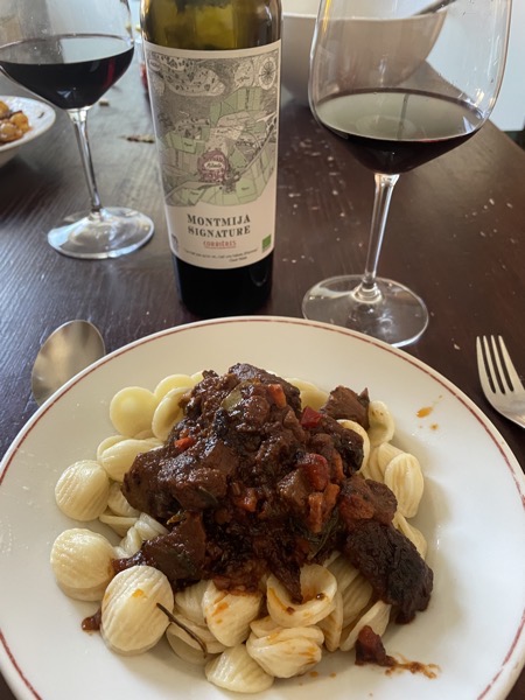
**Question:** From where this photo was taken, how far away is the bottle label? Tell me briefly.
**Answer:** Depth: 493 millimetres.

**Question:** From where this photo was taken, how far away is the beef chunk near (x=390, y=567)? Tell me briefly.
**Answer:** Depth: 404 millimetres.

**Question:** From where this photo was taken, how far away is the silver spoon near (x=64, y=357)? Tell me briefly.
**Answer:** Depth: 532 millimetres.

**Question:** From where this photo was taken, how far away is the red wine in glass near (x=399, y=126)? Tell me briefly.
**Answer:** Depth: 512 millimetres.

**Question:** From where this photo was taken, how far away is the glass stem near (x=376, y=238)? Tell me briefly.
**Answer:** Depth: 577 millimetres.

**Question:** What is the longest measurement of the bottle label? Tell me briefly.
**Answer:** It measures roughly 121 millimetres.

